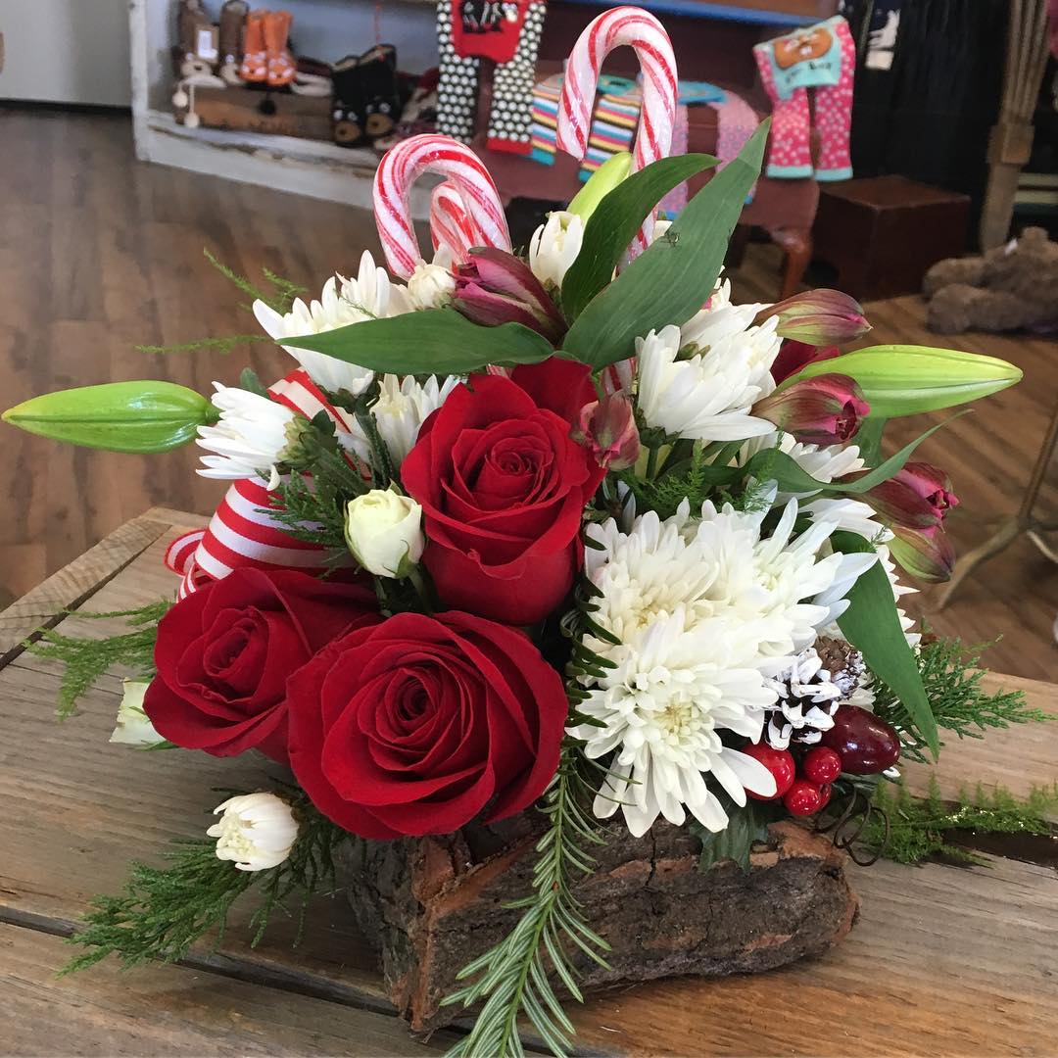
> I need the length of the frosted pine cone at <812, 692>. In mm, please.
Somewhere around 52 millimetres.
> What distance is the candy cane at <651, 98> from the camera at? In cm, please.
I'd estimate 76.0 centimetres.
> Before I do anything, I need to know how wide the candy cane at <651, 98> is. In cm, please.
My estimate is 4.9 centimetres.
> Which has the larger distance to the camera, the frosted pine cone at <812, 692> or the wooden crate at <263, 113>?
It would be the wooden crate.
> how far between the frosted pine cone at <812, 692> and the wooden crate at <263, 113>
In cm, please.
Roughly 262.0 centimetres.
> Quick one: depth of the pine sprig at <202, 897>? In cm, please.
Maybe 70.9 centimetres.
